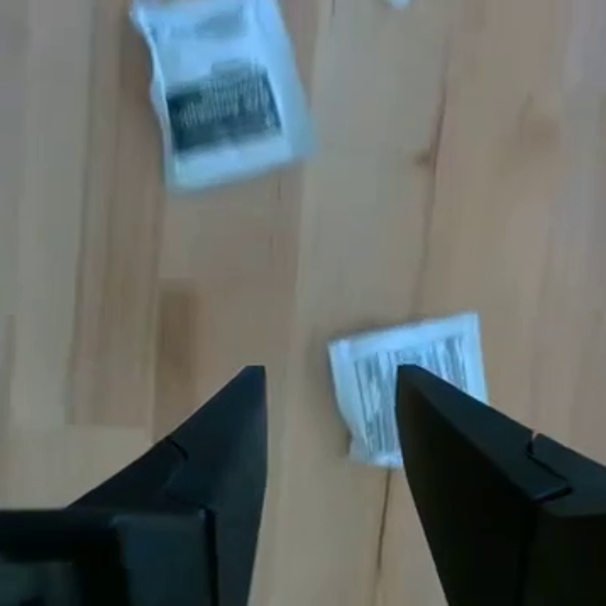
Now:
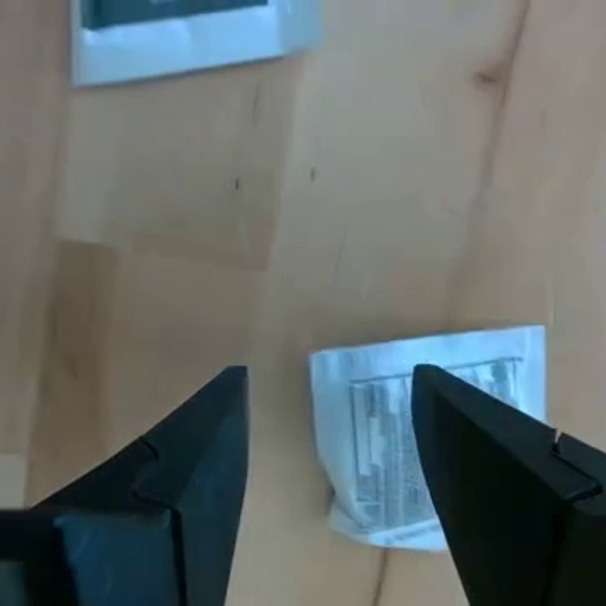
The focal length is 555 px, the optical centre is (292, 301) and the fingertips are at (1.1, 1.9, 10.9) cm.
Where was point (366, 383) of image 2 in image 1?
[365, 359]
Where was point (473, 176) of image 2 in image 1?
[419, 223]
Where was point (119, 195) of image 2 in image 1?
[198, 254]
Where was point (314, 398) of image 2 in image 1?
[333, 373]
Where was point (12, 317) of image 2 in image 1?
[135, 335]
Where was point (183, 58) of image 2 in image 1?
[234, 171]
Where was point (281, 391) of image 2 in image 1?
[311, 370]
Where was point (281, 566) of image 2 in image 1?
[321, 488]
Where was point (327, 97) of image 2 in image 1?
[322, 182]
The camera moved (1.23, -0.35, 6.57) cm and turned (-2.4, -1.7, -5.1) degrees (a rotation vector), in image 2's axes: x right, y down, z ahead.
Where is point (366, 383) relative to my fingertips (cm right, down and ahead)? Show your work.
Same point in image 1: (365, 359)
Lens distortion: small
With the camera's turn undone = (365, 359) rotated by (2.4, 1.7, 5.1) degrees = (377, 343)
Shift in y = 343 - 383 = -40 px
Pixels from centre = 343 - 301 = 42 px
Depth = (focal length · move down - pixels from centre · move ahead) / shift = (555 · (-0.35) - 42 · 6.57) / (-40) = (-194.25 - 275.94) / (-40) = -470.19 / (-40) = 11.8 cm
Right of the camera = (x - centre x) · depth / focal length = (366 - 292) · 11.8 / 555 = 1.6 cm
Down from the camera = (y - centre y) · depth / focal length = (383 - 301) · 11.8 / 555 = 1.7 cm
From the fingertips = (right, down, depth) - fingertips = (1.6, 1.7, 11.8) - (1.1, 1.9, 10.9) = (0.5, -0.2, 0.9) cm
Would the fingertips close on that exact spot? maybe
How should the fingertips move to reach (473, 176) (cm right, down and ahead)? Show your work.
Same point in image 1: (419, 223)
Lens distortion: small
With the camera's turn undone = (419, 223) rotated by (2.4, 1.7, 5.1) degrees = (445, 211)
Shift in y = 211 - 176 = 35 px
Pixels from centre = 211 - 301 = -90 px
Depth = (focal length · move down - pixels from centre · move ahead) / shift = (555 · (-0.35) - (-90) · 6.57) / 35 = (-194.25 - (-591.3)) / 35 = 397.05 / 35 = 11.3 cm
Right of the camera = (x - centre x) · depth / focal length = (473 - 292) · 11.3 / 555 = 3.7 cm
Down from the camera = (y - centre y) · depth / focal length = (176 - 301) · 11.3 / 555 = -2.5 cm
From the fingertips = (right, down, depth) - fingertips = (3.7, -2.5, 11.3) - (1.1, 1.9, 10.9) = (2.6, -4.4, 0.4) cm
Would the fingertips close on that exact spot? no
